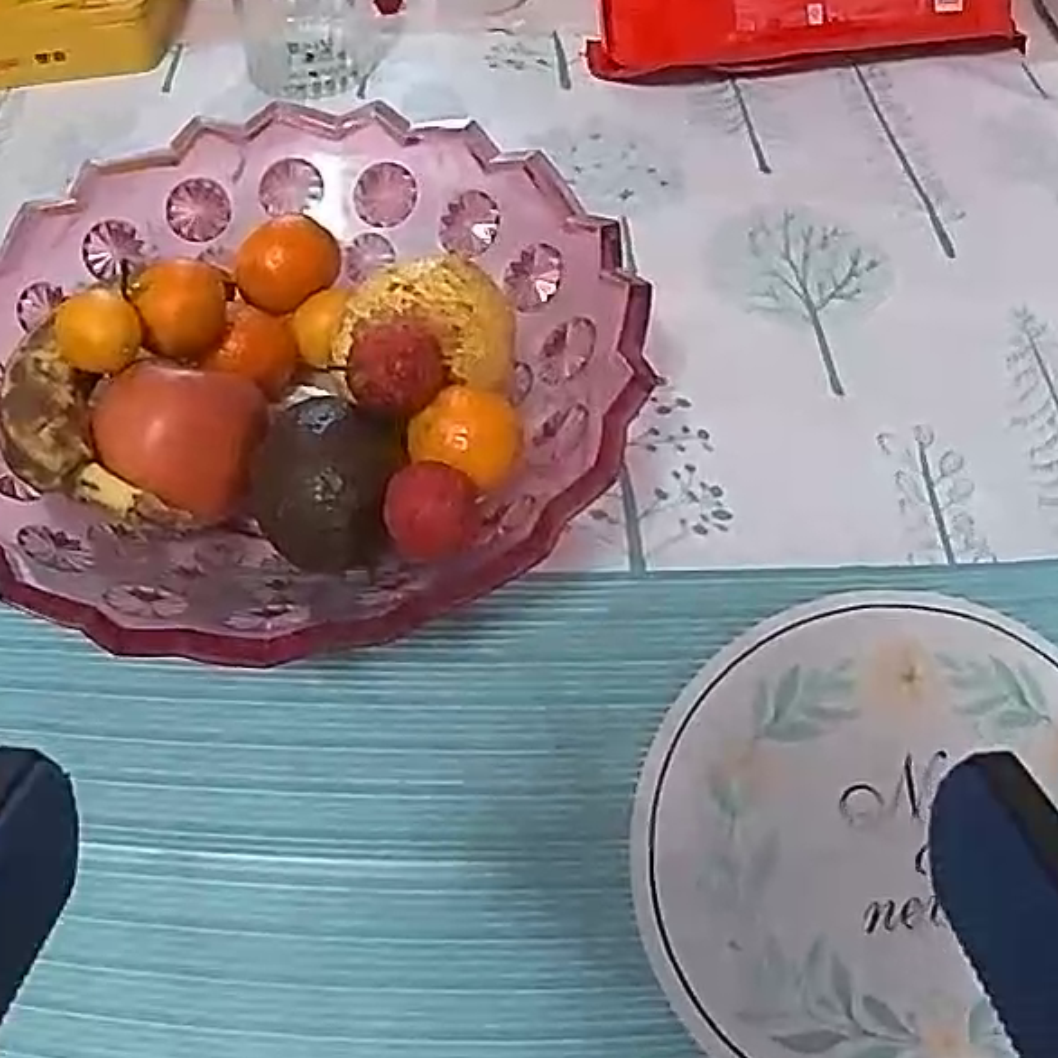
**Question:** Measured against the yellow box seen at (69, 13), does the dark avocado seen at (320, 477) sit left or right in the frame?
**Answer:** Right.

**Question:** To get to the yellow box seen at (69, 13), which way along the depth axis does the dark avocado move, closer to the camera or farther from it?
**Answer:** Farther.

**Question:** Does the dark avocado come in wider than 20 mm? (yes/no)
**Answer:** Yes.

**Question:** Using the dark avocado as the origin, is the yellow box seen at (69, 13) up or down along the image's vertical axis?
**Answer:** Up.

